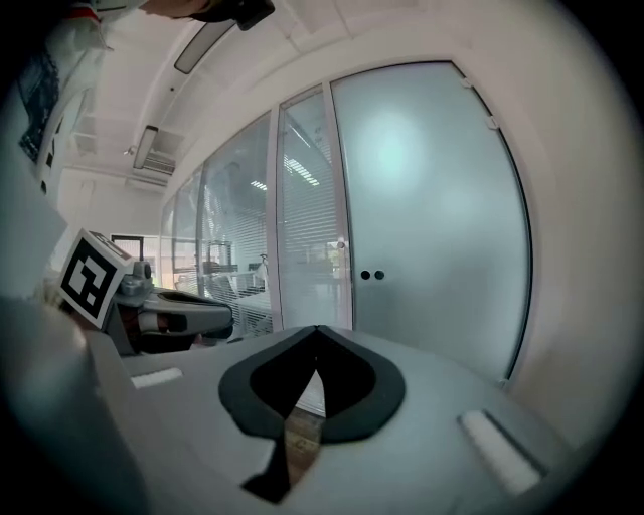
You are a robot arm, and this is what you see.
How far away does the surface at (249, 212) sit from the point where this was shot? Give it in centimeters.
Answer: about 93.2 cm
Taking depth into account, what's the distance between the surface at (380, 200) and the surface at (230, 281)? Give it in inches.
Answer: about 43.8 in
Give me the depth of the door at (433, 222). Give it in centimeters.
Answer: about 52.6 cm
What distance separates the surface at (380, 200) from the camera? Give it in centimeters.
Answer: about 62.0 cm
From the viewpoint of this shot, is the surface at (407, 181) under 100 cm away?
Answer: yes
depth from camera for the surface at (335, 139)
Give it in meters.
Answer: about 0.680 m
